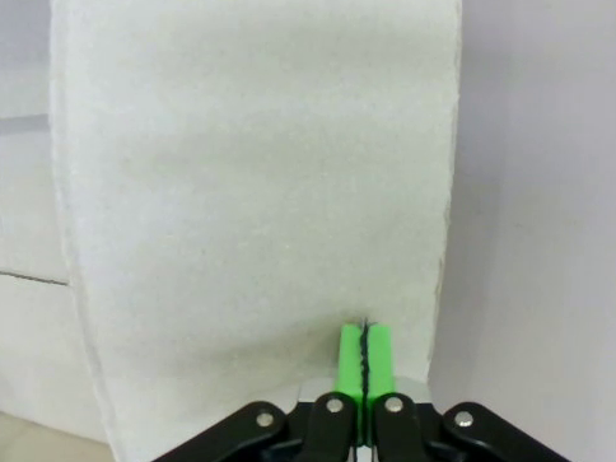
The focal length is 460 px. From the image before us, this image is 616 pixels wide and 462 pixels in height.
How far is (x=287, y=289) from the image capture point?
0.151m

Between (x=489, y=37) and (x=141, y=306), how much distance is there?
0.584 ft

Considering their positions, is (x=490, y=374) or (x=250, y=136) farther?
(x=490, y=374)

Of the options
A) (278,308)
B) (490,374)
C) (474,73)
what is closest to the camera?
(278,308)

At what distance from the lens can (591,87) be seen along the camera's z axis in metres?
0.179

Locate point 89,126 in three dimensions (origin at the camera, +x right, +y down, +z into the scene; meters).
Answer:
(-0.070, -0.033, 0.134)

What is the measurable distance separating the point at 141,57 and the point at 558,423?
28.0 cm

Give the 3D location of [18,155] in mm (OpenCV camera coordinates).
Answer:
(-164, -42, 224)

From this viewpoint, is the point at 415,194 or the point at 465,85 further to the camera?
the point at 465,85

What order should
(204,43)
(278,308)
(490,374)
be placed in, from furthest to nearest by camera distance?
(490,374) > (278,308) > (204,43)

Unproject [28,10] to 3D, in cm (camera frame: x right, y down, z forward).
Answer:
(-15.4, -11.9, 19.9)

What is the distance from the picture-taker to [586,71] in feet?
0.581

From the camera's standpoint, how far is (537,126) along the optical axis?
0.617 ft

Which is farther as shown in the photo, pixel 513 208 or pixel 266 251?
pixel 513 208

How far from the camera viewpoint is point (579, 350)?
217mm

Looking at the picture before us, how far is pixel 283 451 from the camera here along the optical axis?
0.094 metres

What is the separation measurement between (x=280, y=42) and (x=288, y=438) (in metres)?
0.105

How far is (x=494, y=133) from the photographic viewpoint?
0.629ft

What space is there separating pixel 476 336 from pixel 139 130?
18.4 cm

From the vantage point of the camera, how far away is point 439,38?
0.417 ft

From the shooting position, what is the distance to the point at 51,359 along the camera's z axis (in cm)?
26.3

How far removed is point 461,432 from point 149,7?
141 mm

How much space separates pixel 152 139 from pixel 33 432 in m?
0.279
